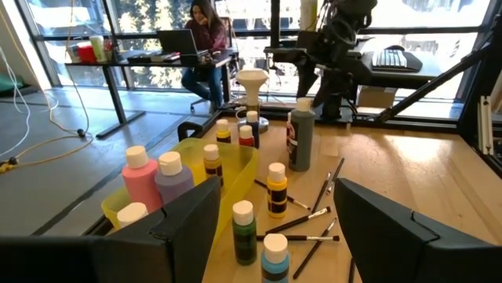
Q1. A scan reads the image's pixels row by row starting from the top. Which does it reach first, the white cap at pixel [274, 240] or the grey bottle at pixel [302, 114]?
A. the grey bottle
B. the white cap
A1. A.

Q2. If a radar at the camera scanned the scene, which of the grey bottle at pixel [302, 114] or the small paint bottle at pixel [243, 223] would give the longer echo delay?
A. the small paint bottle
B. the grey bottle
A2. B.

